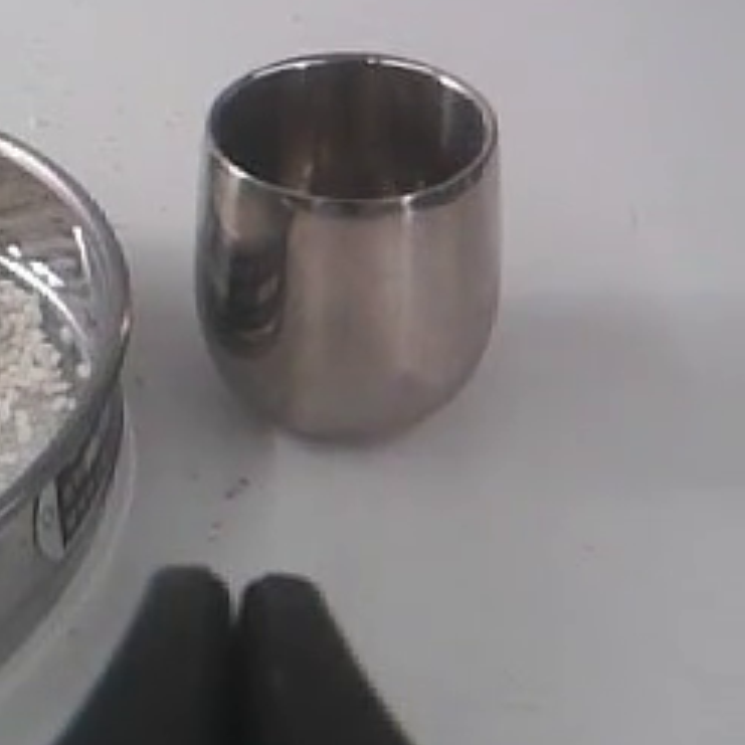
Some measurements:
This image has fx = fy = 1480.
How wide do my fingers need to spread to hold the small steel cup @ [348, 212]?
Measured across, the small steel cup @ [348, 212] comes to 0.071 m.
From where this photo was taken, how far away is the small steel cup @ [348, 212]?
The depth at the small steel cup @ [348, 212] is 0.319 m.
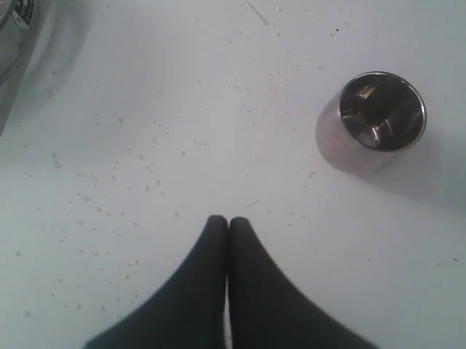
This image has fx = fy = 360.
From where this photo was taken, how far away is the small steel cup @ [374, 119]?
The depth at the small steel cup @ [374, 119] is 0.323 m.
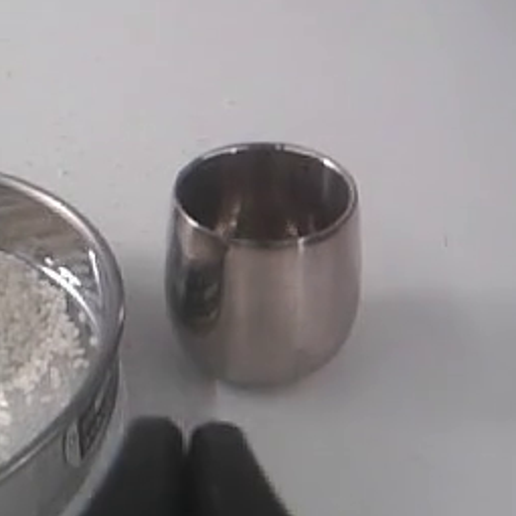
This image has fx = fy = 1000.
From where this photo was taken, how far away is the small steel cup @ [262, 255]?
The depth at the small steel cup @ [262, 255] is 0.341 m.
